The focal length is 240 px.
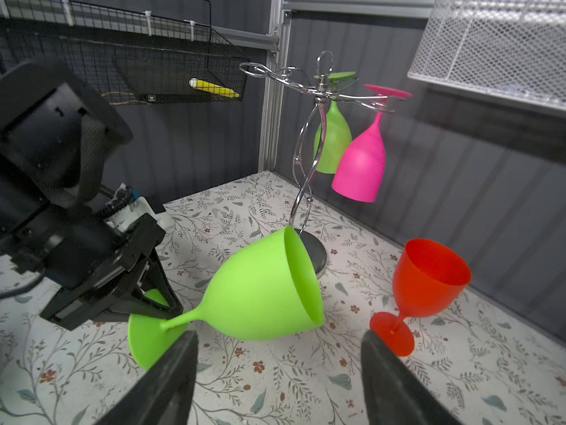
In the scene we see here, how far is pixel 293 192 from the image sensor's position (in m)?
0.762

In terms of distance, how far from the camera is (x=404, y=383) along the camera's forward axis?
6.7cm

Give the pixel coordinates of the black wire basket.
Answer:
(173, 73)

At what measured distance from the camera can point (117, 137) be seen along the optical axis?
0.577 feet

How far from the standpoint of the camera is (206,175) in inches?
29.16

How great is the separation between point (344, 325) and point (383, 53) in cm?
54.6

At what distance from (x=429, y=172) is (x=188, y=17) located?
2.070 ft

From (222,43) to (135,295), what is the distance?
22.96 inches

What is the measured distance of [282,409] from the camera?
31.5cm

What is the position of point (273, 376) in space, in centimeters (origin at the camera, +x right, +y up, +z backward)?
(-1.3, -21.9, -34.5)

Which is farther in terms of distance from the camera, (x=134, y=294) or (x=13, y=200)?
(x=134, y=294)

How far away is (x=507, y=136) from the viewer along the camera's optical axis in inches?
17.24

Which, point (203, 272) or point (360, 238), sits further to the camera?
point (360, 238)

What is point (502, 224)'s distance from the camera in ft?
1.590

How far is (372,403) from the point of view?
3.35 inches

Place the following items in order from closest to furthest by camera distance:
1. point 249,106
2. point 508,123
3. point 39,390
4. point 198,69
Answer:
point 39,390, point 508,123, point 198,69, point 249,106

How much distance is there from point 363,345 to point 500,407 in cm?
44.1

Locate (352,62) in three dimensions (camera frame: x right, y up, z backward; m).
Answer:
(0.172, 0.350, -0.586)
